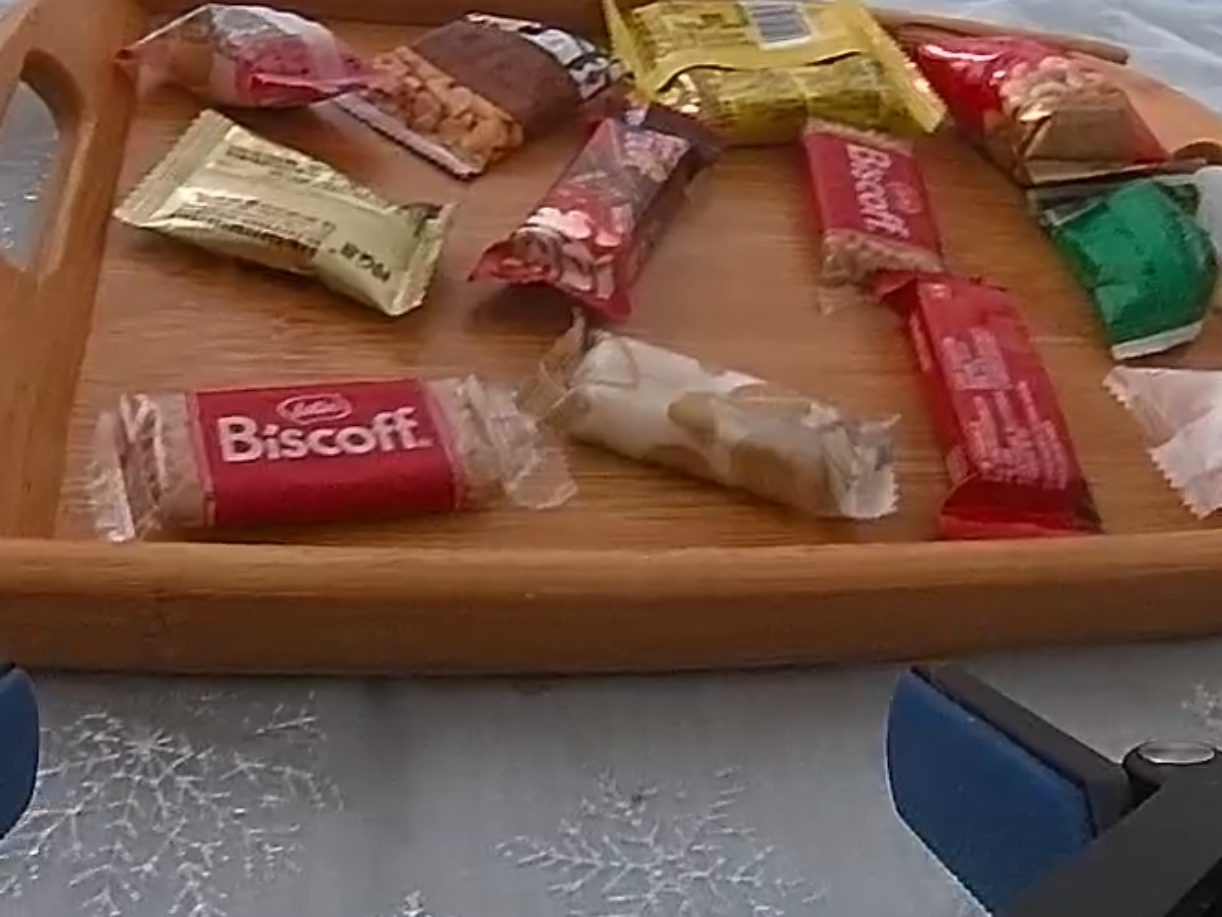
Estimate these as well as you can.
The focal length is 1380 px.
At which pixel can you see a red Biscoff pack, and how far away, in inches? Don't guess: give "None" if it isn't shown.
column 320, row 454, 9.7 in
At which pixel can you see the green pack, and how far away, in inches? Don't guess: give "None" if it isn't shown.
column 1134, row 265, 12.8 in
Where in the image do you see a yellow pack, and how far from the camera (in inches)? Don't guess: give "None" if it isn't shown.
column 767, row 65, 15.2 in
